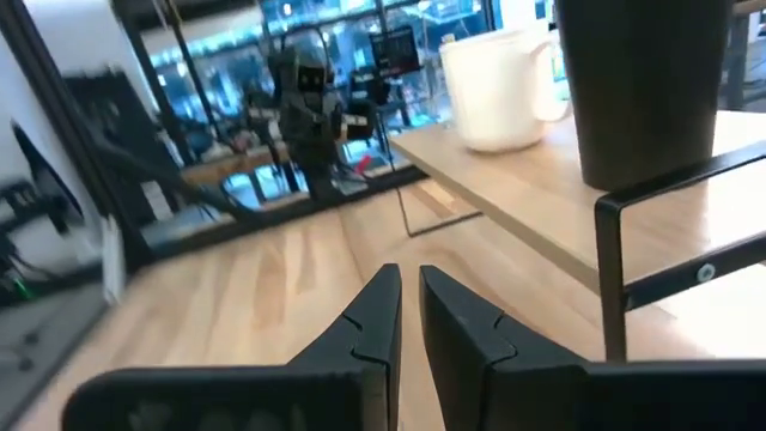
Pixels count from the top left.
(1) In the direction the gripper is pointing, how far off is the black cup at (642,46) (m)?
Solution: Around 0.095 meters forward.
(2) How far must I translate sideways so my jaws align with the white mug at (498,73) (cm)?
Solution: Estimate: 7.4 centimeters to the right.
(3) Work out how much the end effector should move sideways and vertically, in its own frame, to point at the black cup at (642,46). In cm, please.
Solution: It's 10.7 centimeters to the right and 6.6 centimeters up in the gripper's frame.
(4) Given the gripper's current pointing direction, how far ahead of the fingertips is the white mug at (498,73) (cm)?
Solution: About 20.4 centimeters, forward only.
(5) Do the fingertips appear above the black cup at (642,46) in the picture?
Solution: No.
